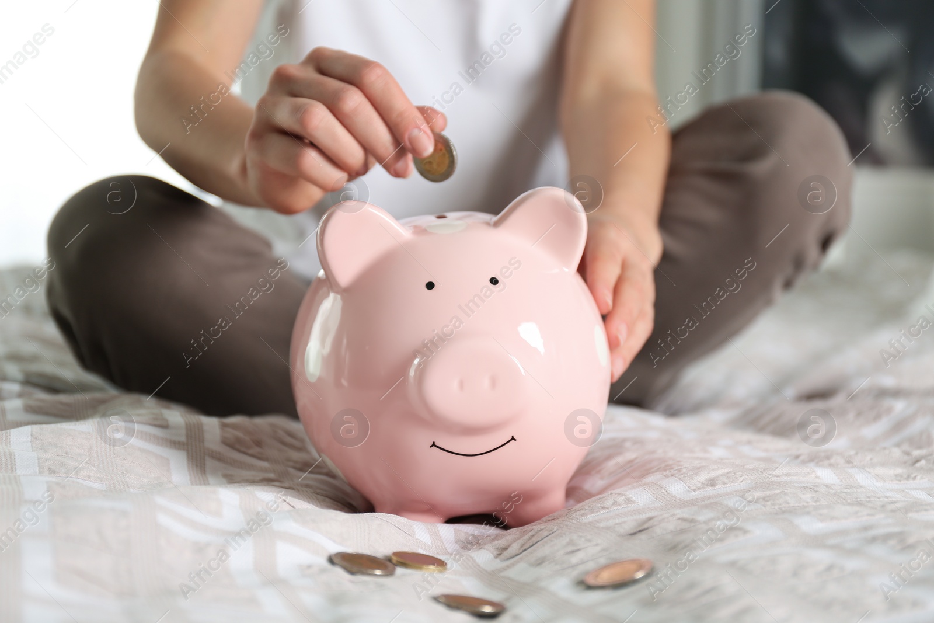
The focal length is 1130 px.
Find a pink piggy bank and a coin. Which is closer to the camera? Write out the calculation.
Pink piggy bank: at (453, 359), depth ≈ 47.3 cm
Coin: at (619, 573), depth ≈ 42.4 cm
Depths: 42.4 < 47.3
Closer to the camera: coin
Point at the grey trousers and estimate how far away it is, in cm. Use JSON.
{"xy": [248, 299], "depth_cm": 69.3}
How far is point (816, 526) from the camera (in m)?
0.450
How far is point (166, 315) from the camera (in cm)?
66.5
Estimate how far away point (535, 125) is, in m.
0.868
